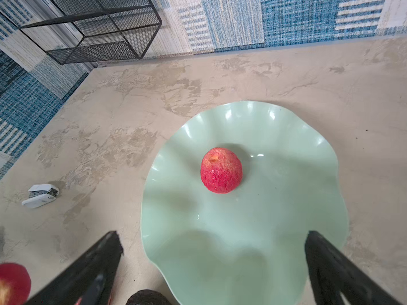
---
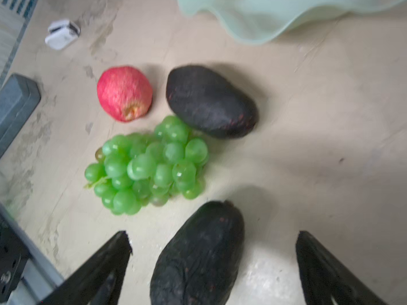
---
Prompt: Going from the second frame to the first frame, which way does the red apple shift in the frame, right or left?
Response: Right.

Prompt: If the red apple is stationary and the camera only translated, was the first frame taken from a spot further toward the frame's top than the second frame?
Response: Yes.

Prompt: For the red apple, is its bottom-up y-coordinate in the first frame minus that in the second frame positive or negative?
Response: Negative.

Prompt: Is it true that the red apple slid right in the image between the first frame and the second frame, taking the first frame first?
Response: No.

